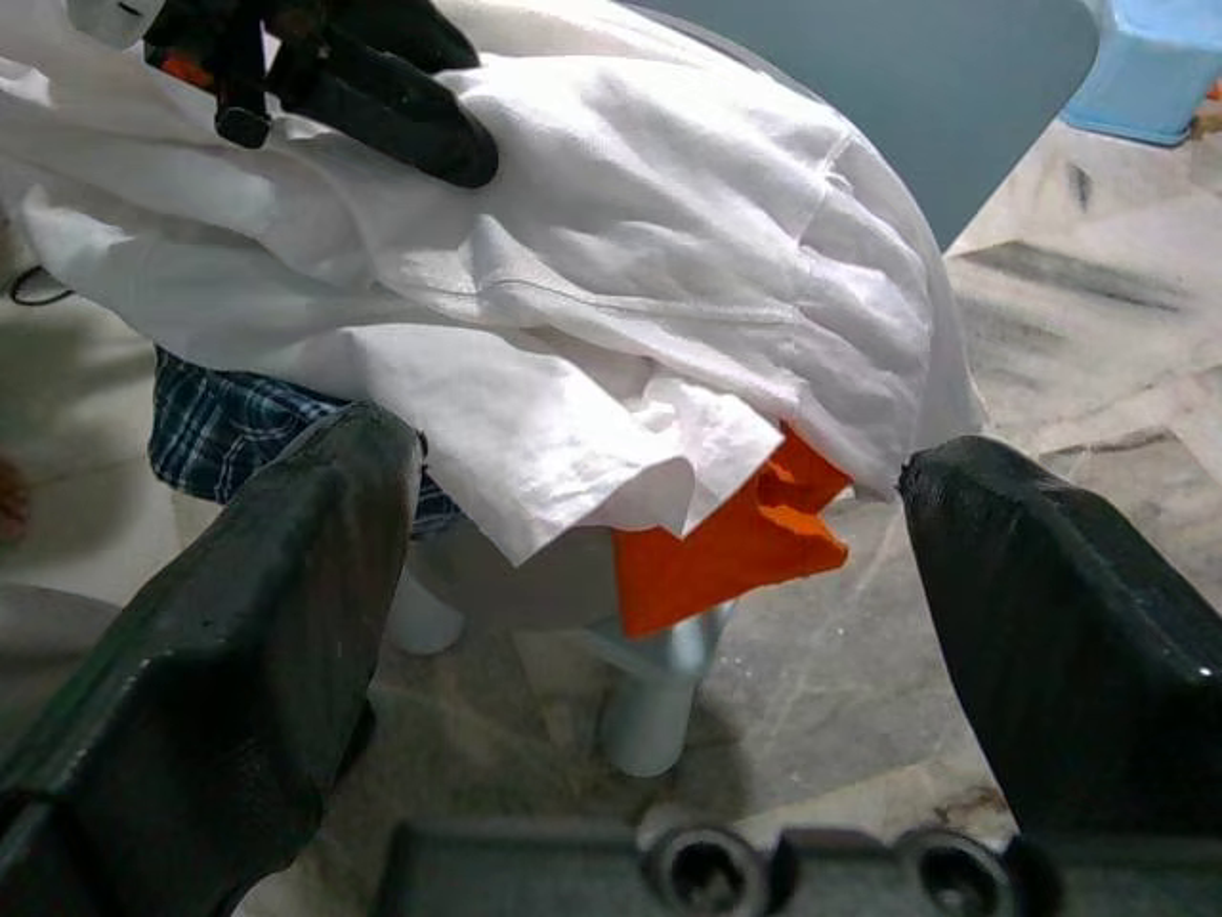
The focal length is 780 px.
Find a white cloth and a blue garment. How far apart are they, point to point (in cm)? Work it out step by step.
White cloth: at (694, 266), depth ≈ 27.8 cm
Blue garment: at (222, 425), depth ≈ 28.5 cm
Offset in the image plane ≈ 18.2 cm
Depth offset = 28.5 − 27.8 = 0.7 cm
Distance = √(offset in the image plane² + depth offset²) = √(18.2² + 0.7²) = 18.2 cm
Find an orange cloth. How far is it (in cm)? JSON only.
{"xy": [766, 539], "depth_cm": 30.3}
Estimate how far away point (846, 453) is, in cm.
29.0
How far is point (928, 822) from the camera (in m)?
0.752
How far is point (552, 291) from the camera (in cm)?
26.1
